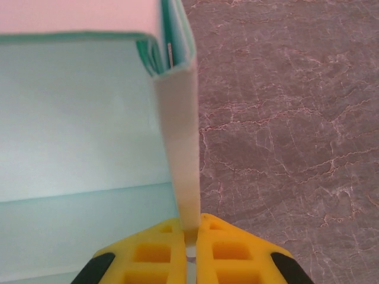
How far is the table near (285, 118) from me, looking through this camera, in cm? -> 24.8 cm
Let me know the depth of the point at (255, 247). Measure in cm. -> 6.7 cm
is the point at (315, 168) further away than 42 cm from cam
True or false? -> false
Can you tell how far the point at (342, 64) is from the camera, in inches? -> 10.8 in
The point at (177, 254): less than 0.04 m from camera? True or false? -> false
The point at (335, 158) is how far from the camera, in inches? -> 9.6 in
